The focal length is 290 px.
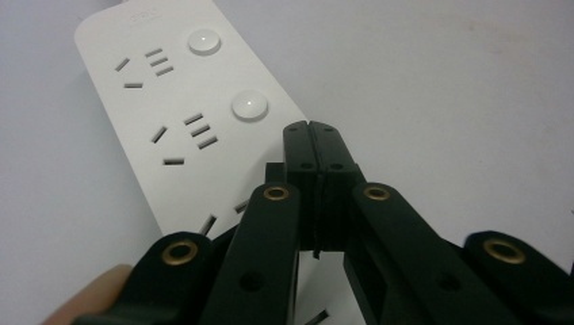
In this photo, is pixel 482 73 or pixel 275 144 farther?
pixel 482 73

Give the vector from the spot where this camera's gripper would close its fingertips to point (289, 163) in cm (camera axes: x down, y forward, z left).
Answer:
(-0.2, -2.6, 0.9)

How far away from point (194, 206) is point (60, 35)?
161 millimetres

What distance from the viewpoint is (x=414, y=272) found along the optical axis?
0.053 m

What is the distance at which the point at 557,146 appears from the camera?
14.8 cm

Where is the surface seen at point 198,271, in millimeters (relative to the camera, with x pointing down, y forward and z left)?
(21, 56, 17)

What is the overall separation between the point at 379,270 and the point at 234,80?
0.320 ft

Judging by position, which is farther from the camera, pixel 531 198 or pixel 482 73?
pixel 482 73

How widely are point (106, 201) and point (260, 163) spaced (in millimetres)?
81

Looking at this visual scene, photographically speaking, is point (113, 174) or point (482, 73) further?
point (482, 73)

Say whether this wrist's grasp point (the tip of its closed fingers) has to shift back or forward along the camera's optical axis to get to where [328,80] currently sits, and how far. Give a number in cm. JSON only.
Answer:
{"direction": "forward", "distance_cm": 5.4}

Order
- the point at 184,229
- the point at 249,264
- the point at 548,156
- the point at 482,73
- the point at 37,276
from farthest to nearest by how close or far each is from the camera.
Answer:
the point at 482,73
the point at 548,156
the point at 37,276
the point at 184,229
the point at 249,264

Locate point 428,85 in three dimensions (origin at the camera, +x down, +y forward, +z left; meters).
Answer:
(-0.043, 0.165, -0.080)

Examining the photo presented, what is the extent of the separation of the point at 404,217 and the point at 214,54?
11.0 centimetres

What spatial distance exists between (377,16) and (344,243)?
0.539 ft

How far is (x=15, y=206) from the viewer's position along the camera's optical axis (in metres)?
0.130

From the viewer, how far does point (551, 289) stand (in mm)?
51

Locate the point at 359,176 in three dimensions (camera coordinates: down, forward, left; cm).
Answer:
(0.4, 8.5, -2.1)

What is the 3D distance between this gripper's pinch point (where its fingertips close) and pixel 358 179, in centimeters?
3.0

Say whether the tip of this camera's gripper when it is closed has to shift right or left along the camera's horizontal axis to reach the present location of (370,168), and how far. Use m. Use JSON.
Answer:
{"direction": "right", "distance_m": 0.030}

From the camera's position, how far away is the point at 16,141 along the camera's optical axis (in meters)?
0.145

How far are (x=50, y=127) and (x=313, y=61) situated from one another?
0.144 m

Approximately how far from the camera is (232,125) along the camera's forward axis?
118 millimetres

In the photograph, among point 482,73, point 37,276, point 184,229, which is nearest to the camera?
point 184,229

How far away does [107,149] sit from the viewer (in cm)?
14.4

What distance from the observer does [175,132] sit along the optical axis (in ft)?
0.381

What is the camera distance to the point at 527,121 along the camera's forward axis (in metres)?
0.155
